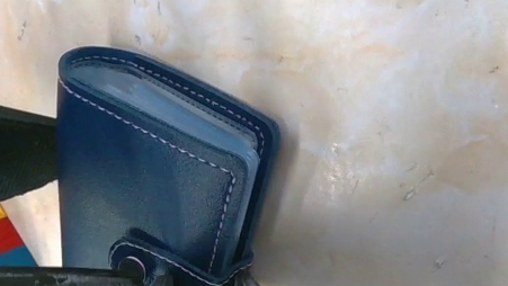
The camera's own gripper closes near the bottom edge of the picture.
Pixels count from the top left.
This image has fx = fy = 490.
Tell me the sideways distance I'd have to cover to line up with the card holder @ (167, 146). (in cm) Answer: left 1.0 cm
Question for the scene: gripper goes 3 cm ahead in its facing direction — is the card holder @ (167, 146) still beyond it? (yes/no) Answer: no
